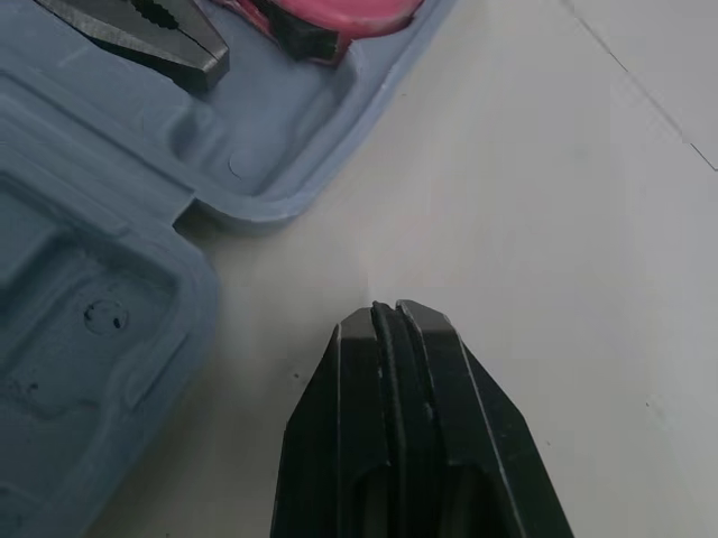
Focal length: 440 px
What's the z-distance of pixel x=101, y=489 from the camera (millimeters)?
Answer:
76
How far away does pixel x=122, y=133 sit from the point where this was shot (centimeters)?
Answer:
9.5
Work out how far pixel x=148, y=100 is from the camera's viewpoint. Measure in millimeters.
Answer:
102
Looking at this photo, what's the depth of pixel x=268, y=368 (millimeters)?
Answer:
109
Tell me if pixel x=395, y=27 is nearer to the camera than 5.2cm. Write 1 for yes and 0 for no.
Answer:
0
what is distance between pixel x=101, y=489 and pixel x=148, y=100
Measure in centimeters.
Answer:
8.2
